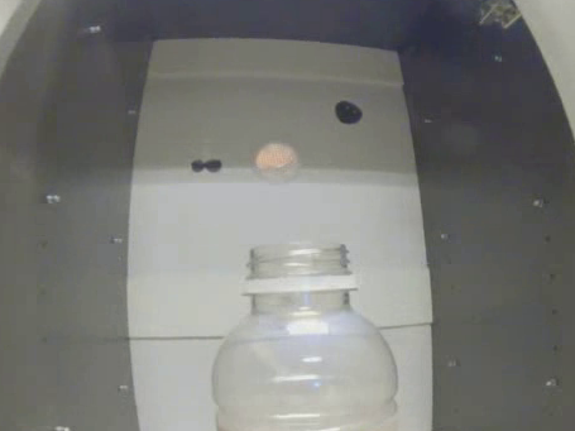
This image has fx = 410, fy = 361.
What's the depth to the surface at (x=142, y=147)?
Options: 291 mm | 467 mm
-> 467 mm
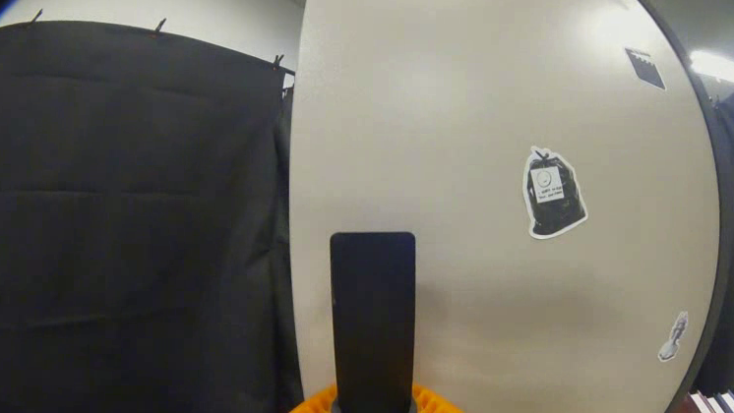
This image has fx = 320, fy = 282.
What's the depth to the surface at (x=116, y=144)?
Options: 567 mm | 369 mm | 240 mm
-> 369 mm
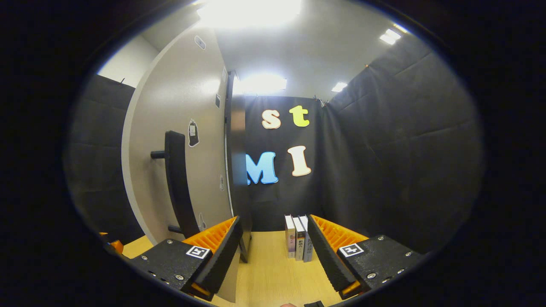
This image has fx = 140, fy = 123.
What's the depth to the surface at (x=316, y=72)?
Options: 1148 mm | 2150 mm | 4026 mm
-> 2150 mm
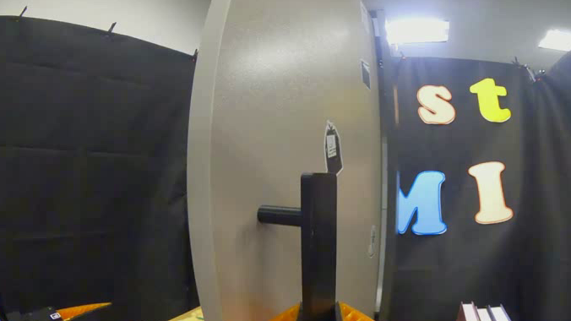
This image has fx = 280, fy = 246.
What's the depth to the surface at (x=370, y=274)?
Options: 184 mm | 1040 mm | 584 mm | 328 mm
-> 328 mm
